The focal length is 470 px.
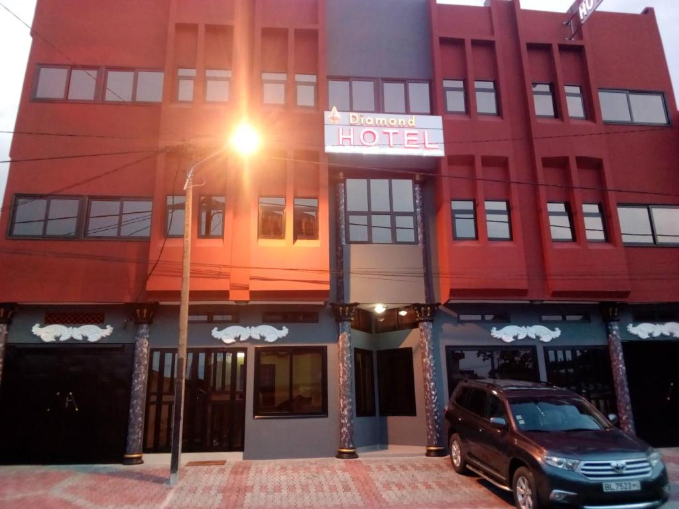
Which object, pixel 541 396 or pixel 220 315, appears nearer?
pixel 541 396

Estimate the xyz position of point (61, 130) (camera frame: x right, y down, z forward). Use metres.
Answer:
(-8.38, -3.75, 14.10)

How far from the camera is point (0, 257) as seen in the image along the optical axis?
13.0 meters

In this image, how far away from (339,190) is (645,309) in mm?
10401

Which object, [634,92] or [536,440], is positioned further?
[634,92]

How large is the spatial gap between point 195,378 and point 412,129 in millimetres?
9731

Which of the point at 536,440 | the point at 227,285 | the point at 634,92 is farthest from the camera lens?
the point at 634,92

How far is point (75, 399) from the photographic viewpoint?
12.8 meters

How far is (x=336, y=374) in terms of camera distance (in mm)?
13305

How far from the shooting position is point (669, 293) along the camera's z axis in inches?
570

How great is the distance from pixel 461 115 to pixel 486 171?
6.44 feet

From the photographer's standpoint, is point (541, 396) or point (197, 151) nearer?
point (541, 396)

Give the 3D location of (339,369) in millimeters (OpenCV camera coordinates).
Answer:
(-9, 3263, 13273)

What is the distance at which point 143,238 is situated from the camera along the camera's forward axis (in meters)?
13.6

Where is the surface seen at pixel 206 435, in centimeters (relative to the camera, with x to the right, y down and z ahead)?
(-364, 494, 1280)

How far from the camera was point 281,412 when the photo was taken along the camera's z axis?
42.8 feet

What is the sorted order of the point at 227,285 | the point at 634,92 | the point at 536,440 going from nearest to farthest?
the point at 536,440
the point at 227,285
the point at 634,92

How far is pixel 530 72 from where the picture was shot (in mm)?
15516

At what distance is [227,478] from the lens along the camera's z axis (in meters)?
10.7

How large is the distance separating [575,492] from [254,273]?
878 cm

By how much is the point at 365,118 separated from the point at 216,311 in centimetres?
733

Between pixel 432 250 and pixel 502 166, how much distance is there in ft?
11.7

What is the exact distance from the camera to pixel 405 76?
1539cm
